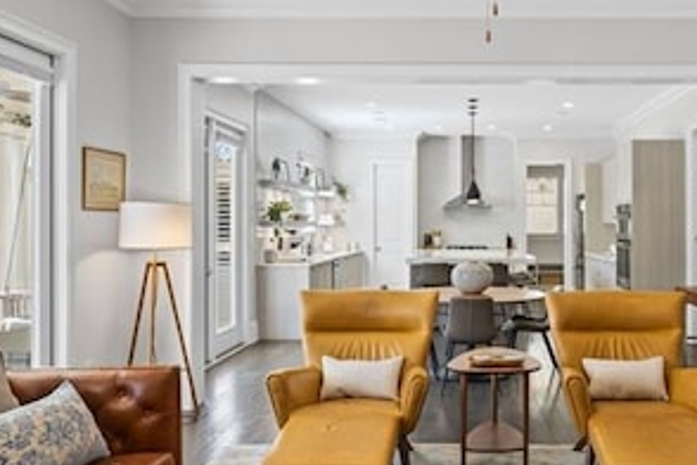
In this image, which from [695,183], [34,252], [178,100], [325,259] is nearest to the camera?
[34,252]

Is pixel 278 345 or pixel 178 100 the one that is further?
pixel 278 345

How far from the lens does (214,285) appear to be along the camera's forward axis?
7154 millimetres

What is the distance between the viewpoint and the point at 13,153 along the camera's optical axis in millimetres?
4364

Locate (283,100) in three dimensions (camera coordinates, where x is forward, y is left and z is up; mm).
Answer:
(8566, 695, 1546)

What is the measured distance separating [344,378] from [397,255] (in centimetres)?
759

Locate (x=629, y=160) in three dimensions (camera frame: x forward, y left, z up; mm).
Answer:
(8004, -3354, 863)

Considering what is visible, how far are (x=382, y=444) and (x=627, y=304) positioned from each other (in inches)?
65.2

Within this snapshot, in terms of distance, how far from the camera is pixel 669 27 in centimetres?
476

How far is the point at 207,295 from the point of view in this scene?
6901 millimetres

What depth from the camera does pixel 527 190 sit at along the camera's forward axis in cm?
1167

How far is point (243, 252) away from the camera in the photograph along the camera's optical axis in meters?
7.86

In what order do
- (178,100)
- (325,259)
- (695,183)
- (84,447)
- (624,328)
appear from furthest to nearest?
(325,259), (695,183), (178,100), (624,328), (84,447)

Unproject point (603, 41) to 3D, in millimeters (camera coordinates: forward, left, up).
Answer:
(4855, -1841, 1379)

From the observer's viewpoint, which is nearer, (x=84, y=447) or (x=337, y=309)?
(x=84, y=447)

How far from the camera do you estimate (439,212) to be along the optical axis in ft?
37.9

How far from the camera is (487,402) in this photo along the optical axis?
529 centimetres

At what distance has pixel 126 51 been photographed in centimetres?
545

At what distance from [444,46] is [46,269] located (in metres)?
2.93

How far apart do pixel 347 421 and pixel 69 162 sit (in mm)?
2495

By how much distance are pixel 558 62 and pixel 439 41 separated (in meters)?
0.87

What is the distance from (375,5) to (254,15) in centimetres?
88

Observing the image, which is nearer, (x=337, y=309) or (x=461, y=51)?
(x=337, y=309)
